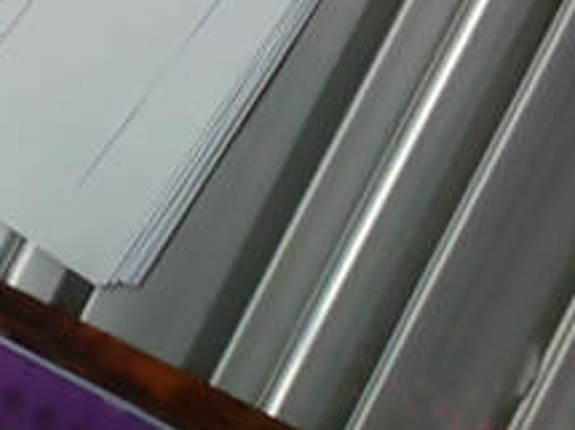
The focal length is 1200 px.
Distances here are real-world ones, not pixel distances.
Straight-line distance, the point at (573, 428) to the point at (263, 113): 4.7 inches.
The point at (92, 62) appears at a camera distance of 12.9 inches.
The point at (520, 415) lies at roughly 13.7 inches from the camera.
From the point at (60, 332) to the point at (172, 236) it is 1.6 inches.
